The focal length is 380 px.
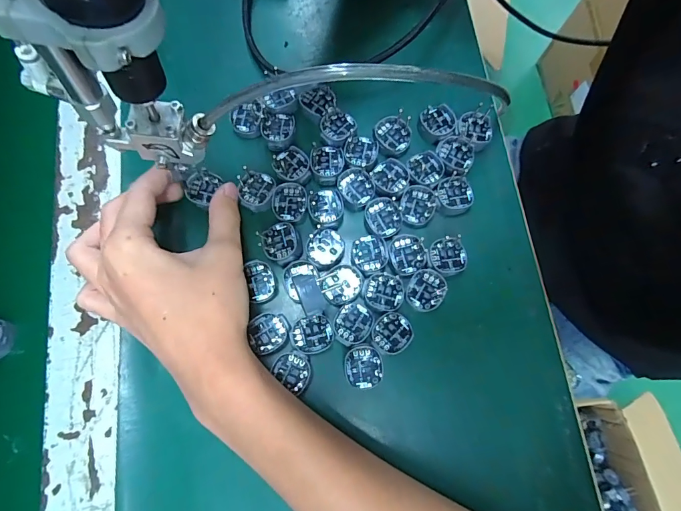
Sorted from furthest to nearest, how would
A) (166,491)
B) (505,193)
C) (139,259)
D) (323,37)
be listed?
(323,37), (505,193), (166,491), (139,259)

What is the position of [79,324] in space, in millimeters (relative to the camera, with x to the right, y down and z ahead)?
(-178, 47, 260)

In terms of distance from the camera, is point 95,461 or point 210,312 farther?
point 95,461

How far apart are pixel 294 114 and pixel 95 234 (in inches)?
6.35

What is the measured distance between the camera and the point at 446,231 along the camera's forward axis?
0.918 feet

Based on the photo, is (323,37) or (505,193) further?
(323,37)

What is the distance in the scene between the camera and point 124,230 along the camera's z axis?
213mm

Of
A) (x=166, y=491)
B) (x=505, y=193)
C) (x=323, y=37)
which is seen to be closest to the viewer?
(x=166, y=491)

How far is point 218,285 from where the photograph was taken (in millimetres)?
216

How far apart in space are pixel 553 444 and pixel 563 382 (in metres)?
0.039

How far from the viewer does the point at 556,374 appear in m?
0.256

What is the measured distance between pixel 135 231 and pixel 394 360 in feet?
0.574

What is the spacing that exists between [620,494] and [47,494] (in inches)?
35.36

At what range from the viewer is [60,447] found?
24.1cm

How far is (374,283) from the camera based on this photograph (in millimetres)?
261

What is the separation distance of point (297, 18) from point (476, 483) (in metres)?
0.371

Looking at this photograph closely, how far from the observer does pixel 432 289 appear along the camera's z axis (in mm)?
261

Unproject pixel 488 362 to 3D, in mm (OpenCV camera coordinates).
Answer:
(99, 72, 255)

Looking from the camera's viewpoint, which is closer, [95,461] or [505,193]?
[95,461]

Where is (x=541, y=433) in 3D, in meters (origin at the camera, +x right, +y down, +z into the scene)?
(0.130, 0.115, 0.246)

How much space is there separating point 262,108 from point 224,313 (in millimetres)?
164

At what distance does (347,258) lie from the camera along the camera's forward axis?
0.265m

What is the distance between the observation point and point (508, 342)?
258 mm
